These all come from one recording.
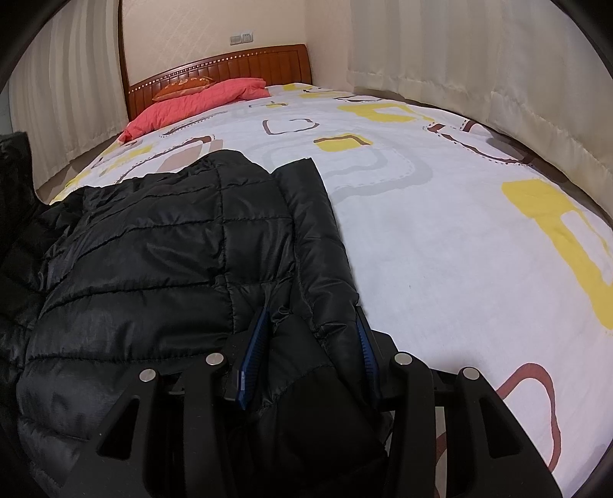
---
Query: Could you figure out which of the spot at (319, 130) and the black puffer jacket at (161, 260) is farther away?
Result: The spot at (319, 130)
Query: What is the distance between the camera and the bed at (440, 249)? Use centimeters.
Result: 15.6 centimeters
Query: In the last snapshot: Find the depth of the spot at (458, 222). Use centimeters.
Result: 17.7 centimeters
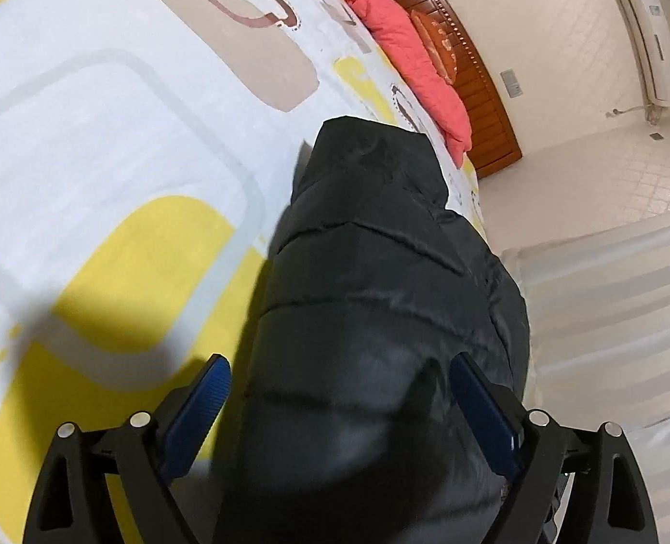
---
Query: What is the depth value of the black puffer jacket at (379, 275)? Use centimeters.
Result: 13.2 centimeters
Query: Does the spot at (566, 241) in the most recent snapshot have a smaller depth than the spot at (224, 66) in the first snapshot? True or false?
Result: True
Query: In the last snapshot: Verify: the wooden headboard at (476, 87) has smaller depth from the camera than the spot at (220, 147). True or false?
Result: False
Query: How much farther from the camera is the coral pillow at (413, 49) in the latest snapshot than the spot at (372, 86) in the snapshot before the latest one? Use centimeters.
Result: 11.3 centimeters
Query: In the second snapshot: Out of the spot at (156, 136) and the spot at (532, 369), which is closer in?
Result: The spot at (156, 136)
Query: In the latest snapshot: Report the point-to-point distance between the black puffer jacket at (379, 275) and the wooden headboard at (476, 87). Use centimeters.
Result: 168.1 centimeters
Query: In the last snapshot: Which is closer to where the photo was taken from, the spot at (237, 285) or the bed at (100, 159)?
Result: The bed at (100, 159)
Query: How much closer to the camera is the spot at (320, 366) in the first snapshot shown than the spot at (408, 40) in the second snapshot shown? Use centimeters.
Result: 73.7 centimeters
